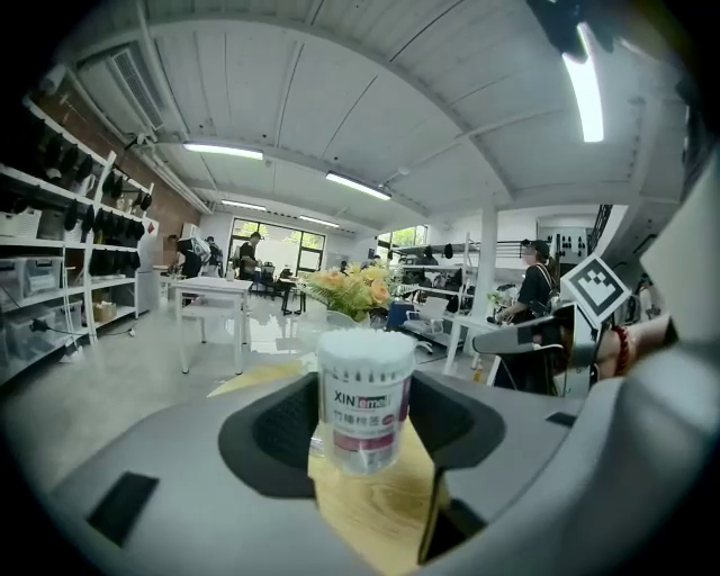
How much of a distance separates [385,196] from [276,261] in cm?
380.6

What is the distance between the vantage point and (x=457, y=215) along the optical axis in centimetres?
310.4

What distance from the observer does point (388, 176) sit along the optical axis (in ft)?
8.645

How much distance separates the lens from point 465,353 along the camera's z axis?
259.5 cm

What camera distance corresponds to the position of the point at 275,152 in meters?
2.041

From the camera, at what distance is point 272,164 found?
2.483 metres

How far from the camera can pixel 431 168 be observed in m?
2.194

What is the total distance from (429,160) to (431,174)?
36.3 centimetres

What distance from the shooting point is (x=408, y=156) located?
206.3 centimetres

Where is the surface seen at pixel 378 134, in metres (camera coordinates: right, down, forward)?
(0.232, -2.005, 1.722)

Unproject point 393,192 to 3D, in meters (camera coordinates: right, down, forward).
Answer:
(0.664, -1.981, 3.145)

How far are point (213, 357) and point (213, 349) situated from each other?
190 millimetres

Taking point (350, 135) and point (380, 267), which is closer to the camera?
point (380, 267)

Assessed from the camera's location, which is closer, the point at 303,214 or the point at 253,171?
the point at 253,171

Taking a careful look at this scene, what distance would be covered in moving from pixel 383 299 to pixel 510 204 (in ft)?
11.146

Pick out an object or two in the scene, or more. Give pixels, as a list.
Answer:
- container (363, 399)

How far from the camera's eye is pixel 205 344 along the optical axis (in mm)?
1512
